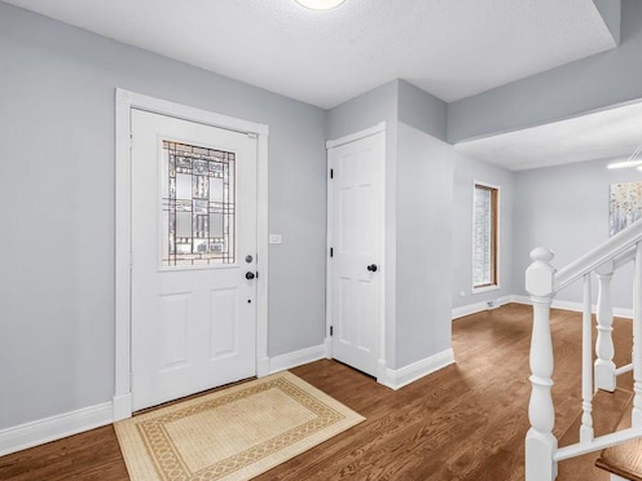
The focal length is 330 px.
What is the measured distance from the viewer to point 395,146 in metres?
2.76

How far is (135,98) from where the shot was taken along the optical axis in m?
2.35

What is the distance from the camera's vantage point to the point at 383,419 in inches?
90.4

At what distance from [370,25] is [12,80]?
7.05ft

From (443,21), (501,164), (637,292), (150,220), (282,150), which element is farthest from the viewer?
(501,164)

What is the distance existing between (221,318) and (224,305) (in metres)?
0.11

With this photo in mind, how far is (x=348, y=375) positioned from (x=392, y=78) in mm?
2624

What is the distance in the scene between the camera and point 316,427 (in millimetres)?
2191

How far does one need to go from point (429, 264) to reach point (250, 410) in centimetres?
197

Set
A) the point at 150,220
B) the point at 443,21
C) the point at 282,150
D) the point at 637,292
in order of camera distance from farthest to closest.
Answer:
1. the point at 282,150
2. the point at 150,220
3. the point at 443,21
4. the point at 637,292

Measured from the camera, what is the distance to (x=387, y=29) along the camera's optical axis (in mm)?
2086

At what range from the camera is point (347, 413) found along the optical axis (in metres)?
2.36

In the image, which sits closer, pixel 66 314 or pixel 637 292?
pixel 637 292

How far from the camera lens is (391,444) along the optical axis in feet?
6.62

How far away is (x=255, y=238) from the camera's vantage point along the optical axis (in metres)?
2.94

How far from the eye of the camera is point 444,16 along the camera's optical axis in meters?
1.95

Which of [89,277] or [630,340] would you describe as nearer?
[89,277]

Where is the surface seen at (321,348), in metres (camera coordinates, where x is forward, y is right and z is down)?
(3.39, 0.01, 1.10)

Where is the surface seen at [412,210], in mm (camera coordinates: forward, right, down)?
(2927, 817, -272)

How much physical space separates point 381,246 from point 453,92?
5.15ft

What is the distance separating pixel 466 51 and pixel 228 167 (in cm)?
202

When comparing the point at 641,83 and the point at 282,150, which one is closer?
the point at 641,83

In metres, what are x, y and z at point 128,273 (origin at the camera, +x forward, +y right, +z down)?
(2.34, -1.33, 0.23)
